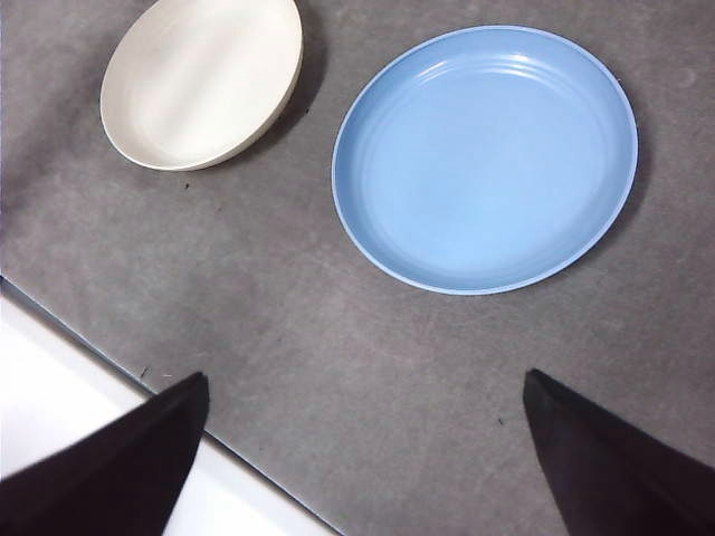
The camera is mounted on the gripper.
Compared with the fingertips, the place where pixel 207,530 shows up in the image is lower.
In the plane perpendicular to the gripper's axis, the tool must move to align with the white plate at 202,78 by 15 centimetres left and 7 centimetres up.
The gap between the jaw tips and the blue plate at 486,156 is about 27 centimetres.
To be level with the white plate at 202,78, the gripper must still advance 38 centimetres.
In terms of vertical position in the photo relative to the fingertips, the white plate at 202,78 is further up.
